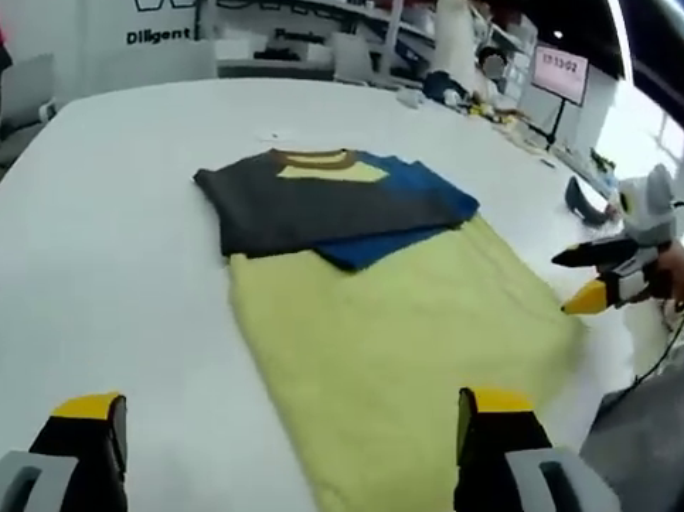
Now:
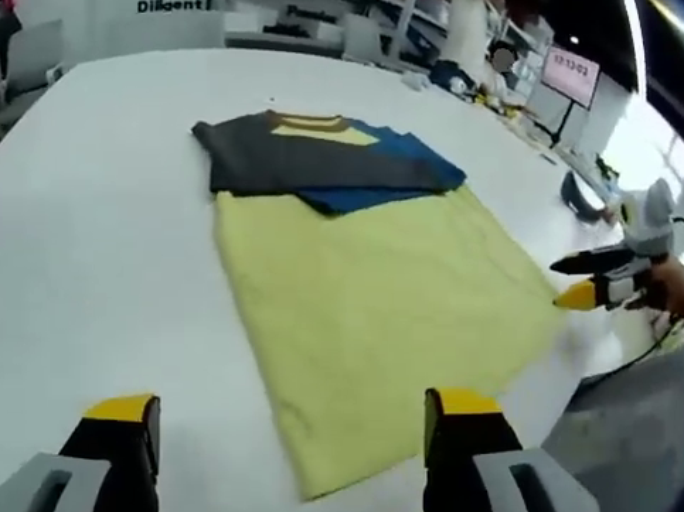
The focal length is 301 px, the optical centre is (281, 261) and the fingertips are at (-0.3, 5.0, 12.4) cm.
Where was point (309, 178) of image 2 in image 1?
[324, 229]
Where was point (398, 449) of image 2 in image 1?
[429, 508]
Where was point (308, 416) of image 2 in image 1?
[344, 491]
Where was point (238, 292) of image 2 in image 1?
[266, 372]
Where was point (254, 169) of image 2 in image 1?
[265, 222]
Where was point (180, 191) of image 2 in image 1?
[189, 253]
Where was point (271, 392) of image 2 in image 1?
[309, 473]
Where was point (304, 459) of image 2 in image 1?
out of view
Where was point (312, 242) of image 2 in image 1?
[333, 303]
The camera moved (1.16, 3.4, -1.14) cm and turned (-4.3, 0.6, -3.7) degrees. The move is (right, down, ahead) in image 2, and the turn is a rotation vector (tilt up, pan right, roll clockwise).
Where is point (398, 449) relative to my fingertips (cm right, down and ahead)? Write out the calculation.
Same point in image 1: (429, 508)
Lens distortion: too large to triangulate
Depth by eye: about 14.3 cm
Right of the camera: about 6.9 cm
Down from the camera: about 11.1 cm
Offset = (right, down, depth) - fingertips = (6.9, 11.1, 14.3) - (-0.3, 5.0, 12.4) = (7.2, 6.1, 1.9) cm
Between the fingers? no
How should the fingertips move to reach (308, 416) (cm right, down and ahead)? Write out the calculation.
Same point in image 1: (344, 491)
Lens distortion: too large to triangulate
Depth by eye: about 15.2 cm
Right of the camera: about 1.5 cm
Down from the camera: about 8.7 cm
Offset = (right, down, depth) - fingertips = (1.5, 8.7, 15.2) - (-0.3, 5.0, 12.4) = (1.8, 3.7, 2.8) cm
Between the fingers? no
